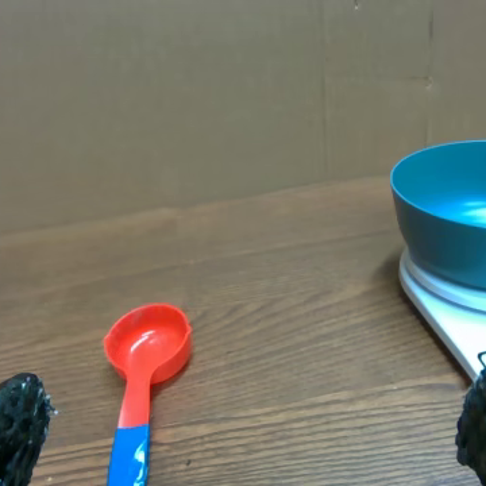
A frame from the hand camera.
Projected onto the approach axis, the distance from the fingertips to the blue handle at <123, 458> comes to 0.106 meters.
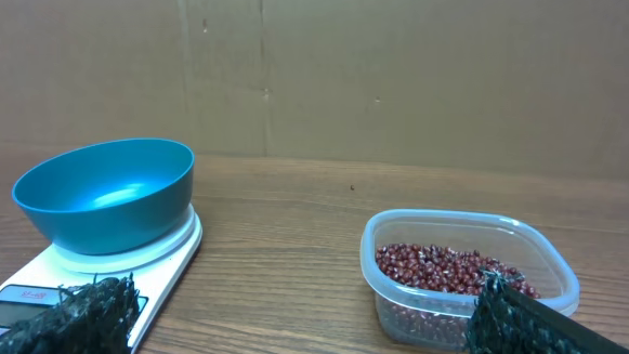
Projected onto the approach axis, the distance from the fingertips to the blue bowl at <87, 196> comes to 0.283 meters.
